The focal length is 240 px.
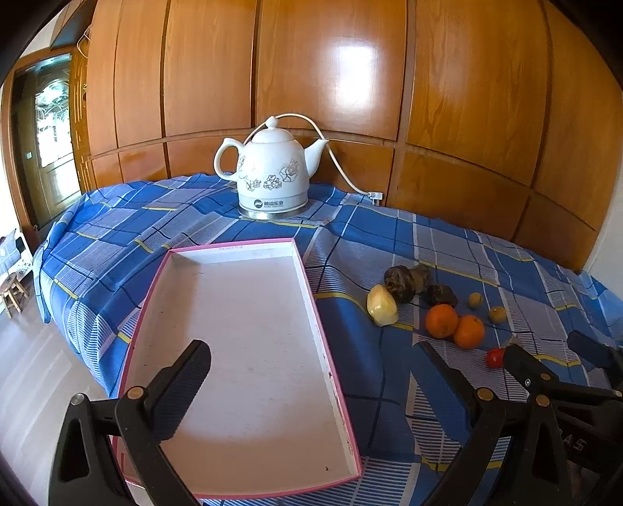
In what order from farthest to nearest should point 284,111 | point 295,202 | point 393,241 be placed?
1. point 284,111
2. point 295,202
3. point 393,241

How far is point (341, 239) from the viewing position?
1.320ft

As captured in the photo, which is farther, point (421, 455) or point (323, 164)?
point (323, 164)

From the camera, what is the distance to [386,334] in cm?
25.2

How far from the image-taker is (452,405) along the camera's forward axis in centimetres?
6.5

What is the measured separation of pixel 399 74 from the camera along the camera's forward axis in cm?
37.6

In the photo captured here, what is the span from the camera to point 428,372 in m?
0.088

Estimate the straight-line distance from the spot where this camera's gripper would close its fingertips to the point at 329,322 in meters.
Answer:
0.124

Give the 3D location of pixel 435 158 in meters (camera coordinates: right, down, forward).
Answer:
(0.301, -0.271, 0.469)

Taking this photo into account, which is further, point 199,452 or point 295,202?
point 295,202

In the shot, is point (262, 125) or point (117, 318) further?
point (262, 125)

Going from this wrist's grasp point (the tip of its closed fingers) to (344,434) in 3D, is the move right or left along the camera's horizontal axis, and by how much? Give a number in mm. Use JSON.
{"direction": "right", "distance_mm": 26}

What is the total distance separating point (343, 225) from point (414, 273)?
0.178 m

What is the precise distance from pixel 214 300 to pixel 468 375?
1.018ft

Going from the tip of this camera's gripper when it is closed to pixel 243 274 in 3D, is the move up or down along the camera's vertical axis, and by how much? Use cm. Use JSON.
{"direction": "up", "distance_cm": 3.1}

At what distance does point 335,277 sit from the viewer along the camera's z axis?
0.296 meters

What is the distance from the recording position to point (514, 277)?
0.356 m

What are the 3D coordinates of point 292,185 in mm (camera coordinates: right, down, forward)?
(-34, -163, 433)

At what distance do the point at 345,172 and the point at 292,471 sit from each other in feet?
1.971

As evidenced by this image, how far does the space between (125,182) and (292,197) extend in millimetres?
964

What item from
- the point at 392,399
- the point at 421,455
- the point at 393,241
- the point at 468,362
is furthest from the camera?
the point at 393,241

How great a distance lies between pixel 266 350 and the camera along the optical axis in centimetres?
22.6

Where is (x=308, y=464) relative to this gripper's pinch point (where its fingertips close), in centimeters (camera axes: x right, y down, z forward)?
(-0.1, 11.2, 0.8)

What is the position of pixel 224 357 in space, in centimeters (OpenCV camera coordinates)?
(-8.4, 8.5, 21.5)

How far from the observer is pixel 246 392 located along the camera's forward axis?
18.8 centimetres

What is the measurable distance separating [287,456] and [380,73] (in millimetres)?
668

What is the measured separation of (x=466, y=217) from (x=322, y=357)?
55.1 centimetres
